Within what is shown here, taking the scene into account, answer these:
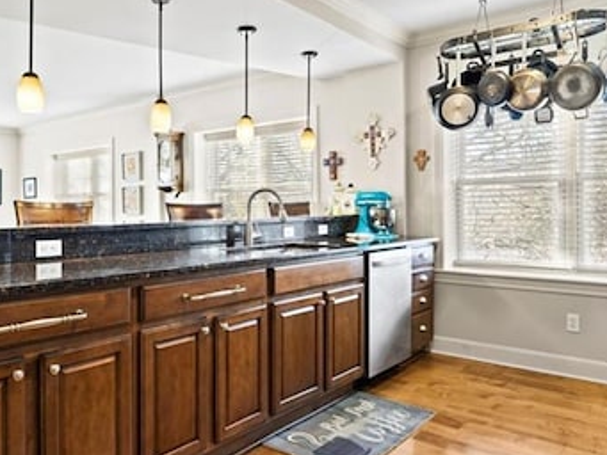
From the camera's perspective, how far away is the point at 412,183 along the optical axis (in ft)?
14.4

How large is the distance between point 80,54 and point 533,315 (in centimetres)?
429

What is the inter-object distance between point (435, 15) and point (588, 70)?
1393mm

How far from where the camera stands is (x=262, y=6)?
302cm

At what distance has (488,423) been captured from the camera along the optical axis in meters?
2.96

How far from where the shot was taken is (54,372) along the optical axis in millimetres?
1620

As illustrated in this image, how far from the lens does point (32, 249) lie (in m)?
2.21

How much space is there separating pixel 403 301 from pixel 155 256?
1934mm

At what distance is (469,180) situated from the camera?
13.8ft

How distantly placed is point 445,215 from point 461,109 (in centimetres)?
123

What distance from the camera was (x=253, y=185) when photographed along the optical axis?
5.62 m

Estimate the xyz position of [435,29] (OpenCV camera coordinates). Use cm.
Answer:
(101, -156, 420)

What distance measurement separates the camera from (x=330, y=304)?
302cm

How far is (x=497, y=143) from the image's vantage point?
4058 millimetres

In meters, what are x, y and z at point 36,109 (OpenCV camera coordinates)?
(-1.27, -0.56, 2.37)

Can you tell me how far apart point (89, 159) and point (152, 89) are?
194cm

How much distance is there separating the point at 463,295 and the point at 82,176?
5.62 metres

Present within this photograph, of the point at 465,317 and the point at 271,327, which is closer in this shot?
the point at 271,327

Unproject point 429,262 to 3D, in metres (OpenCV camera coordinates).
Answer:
(0.95, 0.26, 4.19)

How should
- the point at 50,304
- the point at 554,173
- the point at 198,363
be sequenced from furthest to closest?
the point at 554,173, the point at 198,363, the point at 50,304

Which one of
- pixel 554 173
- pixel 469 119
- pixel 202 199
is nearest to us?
pixel 469 119
